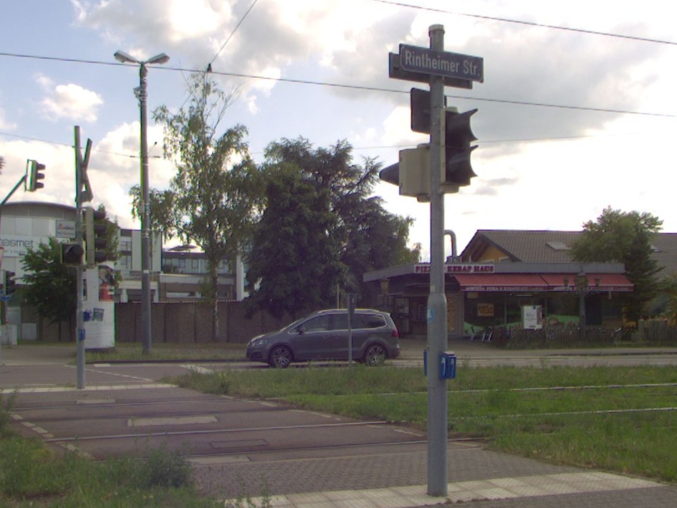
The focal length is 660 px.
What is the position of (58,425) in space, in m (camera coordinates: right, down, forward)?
(-3.87, 2.27, 8.72)

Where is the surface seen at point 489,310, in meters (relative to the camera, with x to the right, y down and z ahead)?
(8.14, 2.95, 36.27)

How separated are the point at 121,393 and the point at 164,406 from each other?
2.24 m

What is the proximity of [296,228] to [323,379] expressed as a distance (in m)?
17.4

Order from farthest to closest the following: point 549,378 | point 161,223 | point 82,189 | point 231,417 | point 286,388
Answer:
point 161,223, point 549,378, point 82,189, point 286,388, point 231,417

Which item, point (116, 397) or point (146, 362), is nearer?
point (116, 397)

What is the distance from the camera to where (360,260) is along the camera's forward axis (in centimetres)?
5952

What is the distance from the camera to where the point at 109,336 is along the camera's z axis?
2683cm

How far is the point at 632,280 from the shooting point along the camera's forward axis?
3662cm

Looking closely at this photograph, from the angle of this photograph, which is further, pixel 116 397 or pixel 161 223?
pixel 161 223

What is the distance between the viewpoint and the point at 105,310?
26.7m

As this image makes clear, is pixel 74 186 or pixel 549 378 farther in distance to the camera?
pixel 549 378

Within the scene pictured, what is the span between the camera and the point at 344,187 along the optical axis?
64.3m

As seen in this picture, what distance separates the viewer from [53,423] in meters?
8.90

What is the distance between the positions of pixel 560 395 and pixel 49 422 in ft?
29.7

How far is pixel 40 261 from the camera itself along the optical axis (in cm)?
3646

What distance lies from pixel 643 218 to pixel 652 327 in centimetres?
832

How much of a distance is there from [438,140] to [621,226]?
1378 inches

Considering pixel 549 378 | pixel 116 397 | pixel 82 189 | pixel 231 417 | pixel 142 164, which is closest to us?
pixel 231 417

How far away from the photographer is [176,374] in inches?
657

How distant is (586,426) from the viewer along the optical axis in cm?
896

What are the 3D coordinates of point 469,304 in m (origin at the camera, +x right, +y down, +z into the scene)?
(8.66, 3.27, 44.60)

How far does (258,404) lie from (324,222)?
789 inches
